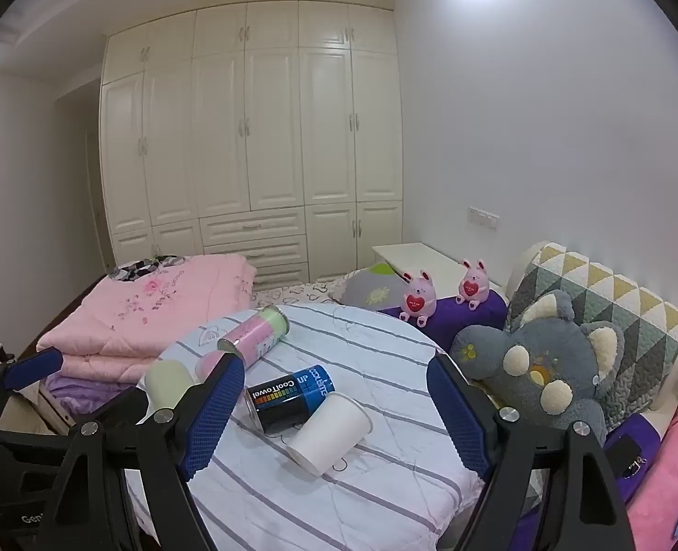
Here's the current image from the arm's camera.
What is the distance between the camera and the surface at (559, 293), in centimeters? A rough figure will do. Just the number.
67
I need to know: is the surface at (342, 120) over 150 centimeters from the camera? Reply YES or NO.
YES
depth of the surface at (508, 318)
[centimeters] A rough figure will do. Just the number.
89
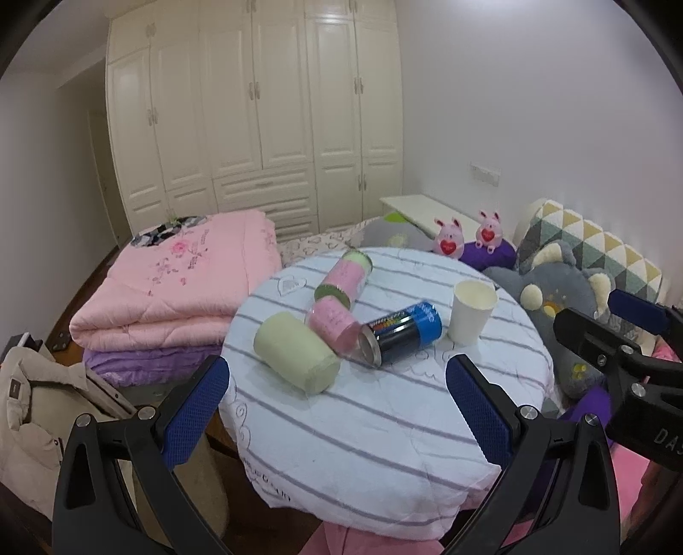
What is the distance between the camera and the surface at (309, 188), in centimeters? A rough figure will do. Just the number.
197
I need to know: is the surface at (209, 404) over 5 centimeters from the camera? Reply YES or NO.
YES
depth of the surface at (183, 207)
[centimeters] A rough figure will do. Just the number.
172
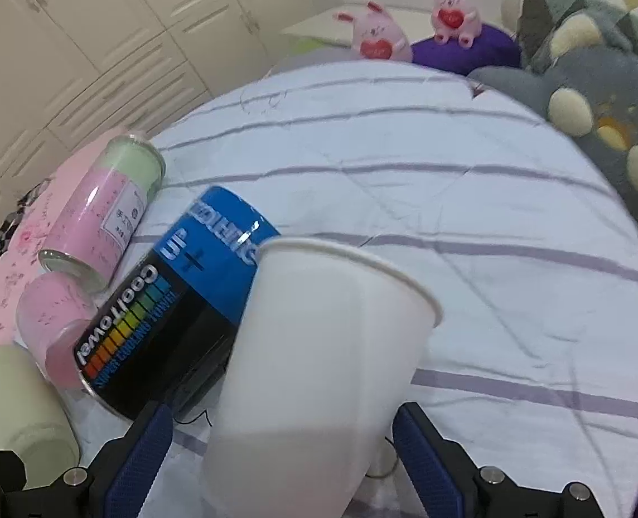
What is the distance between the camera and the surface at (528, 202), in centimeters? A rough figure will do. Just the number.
16
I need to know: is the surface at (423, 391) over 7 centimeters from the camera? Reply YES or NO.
YES
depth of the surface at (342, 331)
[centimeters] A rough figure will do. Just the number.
9
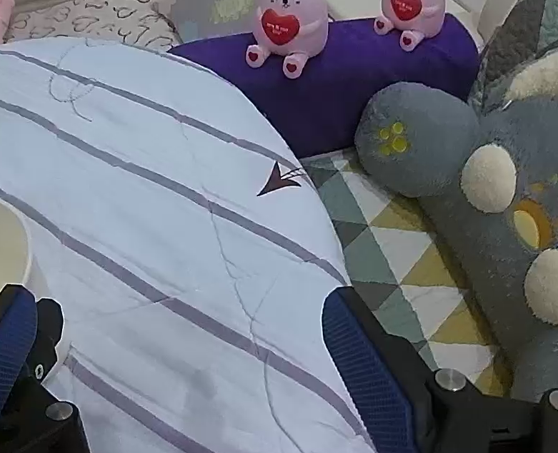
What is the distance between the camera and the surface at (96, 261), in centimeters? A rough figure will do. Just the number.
24
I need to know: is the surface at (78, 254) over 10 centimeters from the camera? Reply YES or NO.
YES
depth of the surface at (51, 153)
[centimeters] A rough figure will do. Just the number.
29
